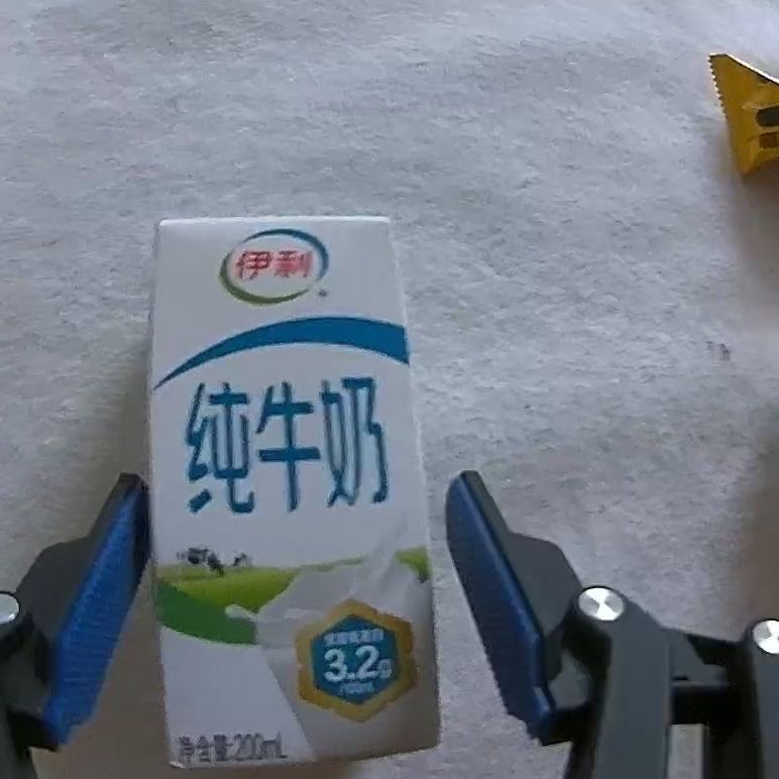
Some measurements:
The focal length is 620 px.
- Can you estimate how wide the milk carton at column 287, row 476 actually is, in millimeters? Reply in plain English.
- 47 mm or so.
